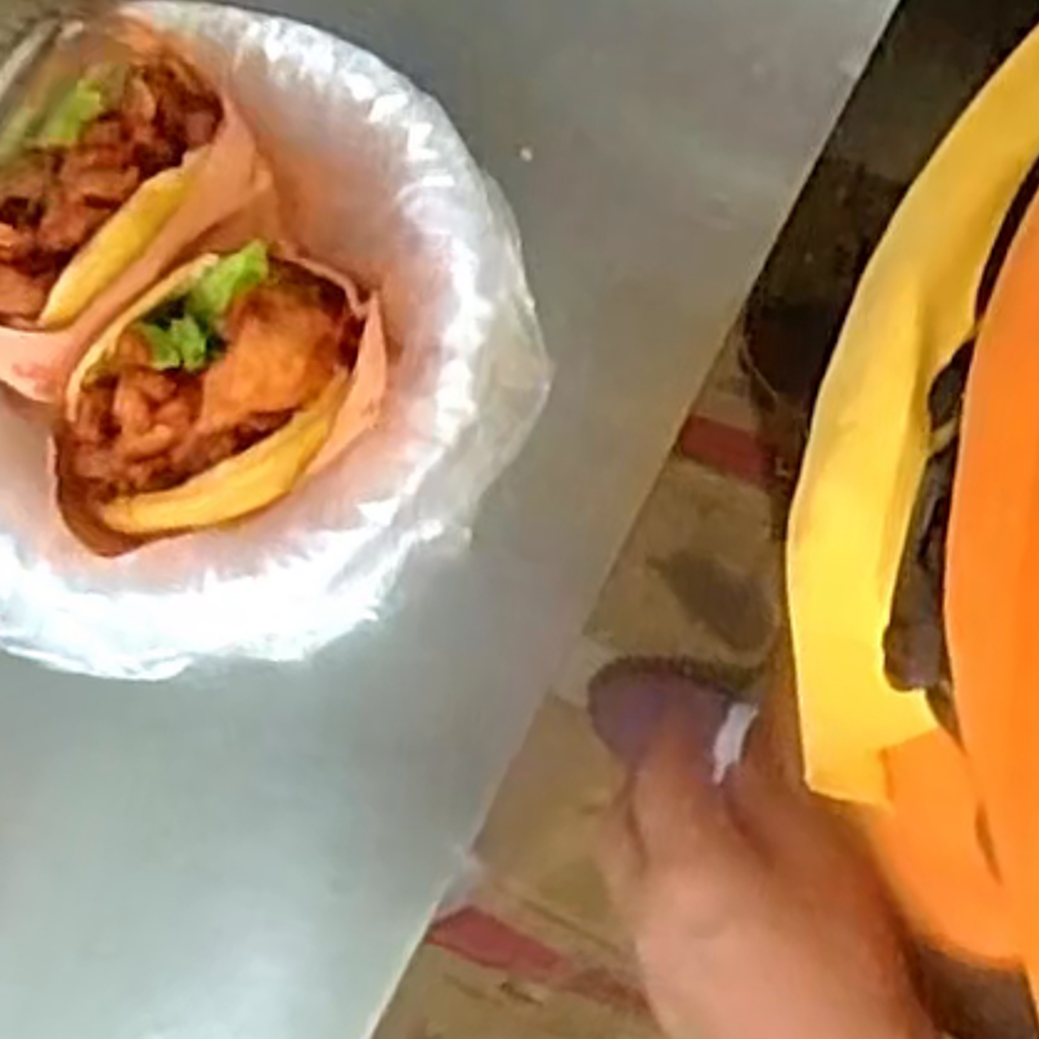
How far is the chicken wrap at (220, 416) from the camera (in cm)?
44.1
